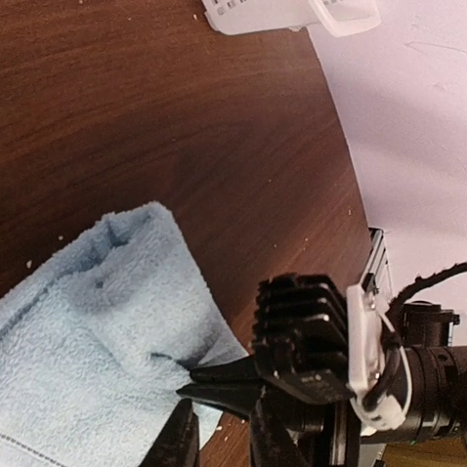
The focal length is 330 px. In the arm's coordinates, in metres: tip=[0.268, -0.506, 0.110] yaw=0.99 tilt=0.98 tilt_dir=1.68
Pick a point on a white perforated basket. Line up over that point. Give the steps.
White perforated basket: at (287, 12)
Spot straight below the gripper: (97, 362)
Error right in the image ≈ 0.082 m
Error up in the image ≈ 0.226 m
Image right, in the arm's axes = (cos(yaw), sin(yaw)) = (cos(0.99), sin(0.99)) = (0.549, 0.836)
Image up, in the arm's axes = (-sin(yaw), cos(yaw)) = (-0.836, 0.549)
Move = error right × image right + error up × image up = 0.082 × (0.549, 0.836) + 0.226 × (-0.836, 0.549) = (-0.144, 0.193) m
Goal = tip + move = (0.268, -0.506) + (-0.144, 0.193) = (0.124, -0.313) m
Distance to move = √((-0.144)² + 0.193²) = 0.241 m
Lined up to begin with (within 0.02 m)? 0.241 ≥ 0.02, so no
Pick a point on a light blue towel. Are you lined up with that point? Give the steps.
Light blue towel: at (63, 378)
Spot straight below the gripper: (97, 362)
Error right in the image ≈ -0.018 m
Error up in the image ≈ -0.006 m
Image right, in the arm's axes = (cos(yaw), sin(yaw)) = (cos(0.99), sin(0.99)) = (0.549, 0.836)
Image up, in the arm's axes = (-sin(yaw), cos(yaw)) = (-0.836, 0.549)
Move = error right × image right + error up × image up = -0.018 × (0.549, 0.836) + (-0.006) × (-0.836, 0.549) = (-0.005, -0.018) m
Goal = tip + move = (0.268, -0.506) + (-0.005, -0.018) = (0.263, -0.524) m
Distance to move = √((-0.005)² + (-0.018)²) = 0.019 m
Lined up (within 0.02 m)? 0.019 < 0.02, so yes
